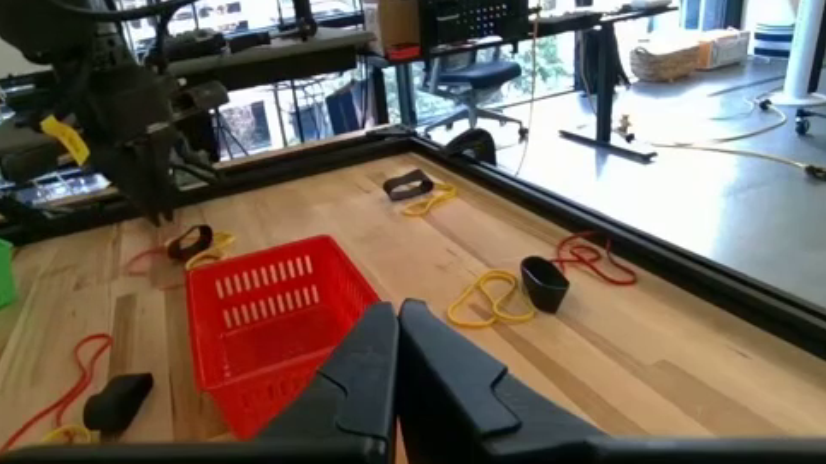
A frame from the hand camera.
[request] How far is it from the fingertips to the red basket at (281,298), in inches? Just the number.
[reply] 13.1
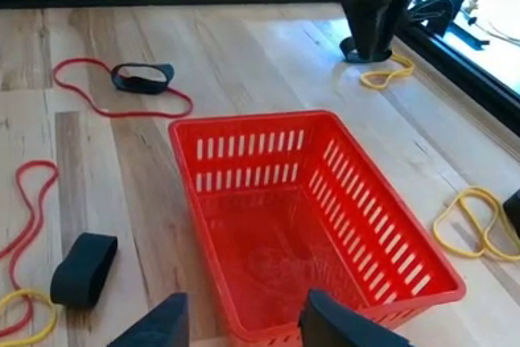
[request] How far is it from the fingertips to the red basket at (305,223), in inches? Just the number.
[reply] 7.5
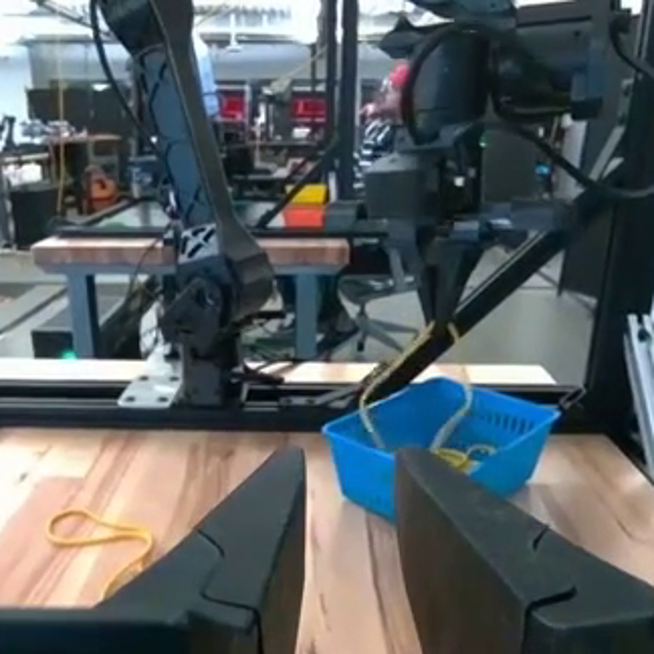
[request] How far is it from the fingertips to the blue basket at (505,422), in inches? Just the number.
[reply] 17.5
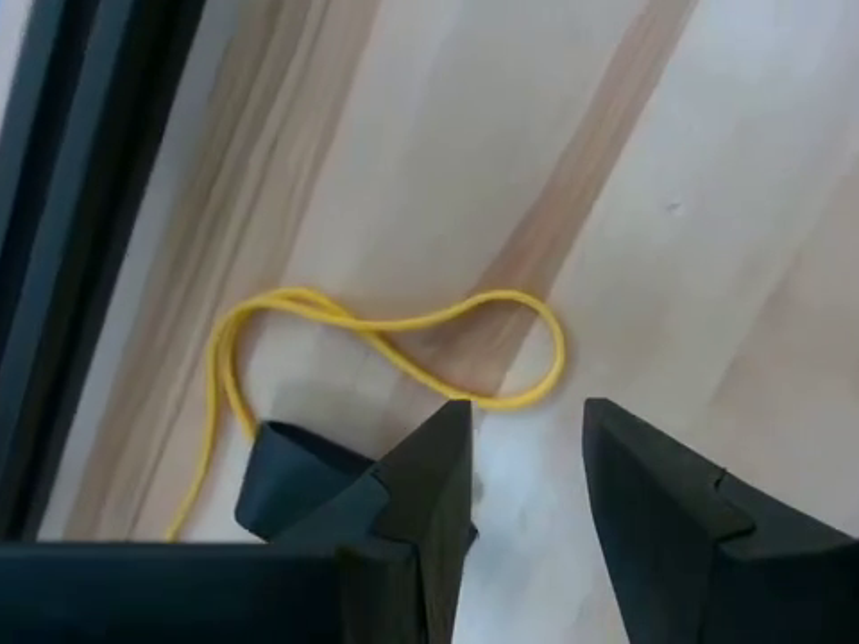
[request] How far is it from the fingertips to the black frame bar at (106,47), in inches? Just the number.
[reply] 4.4
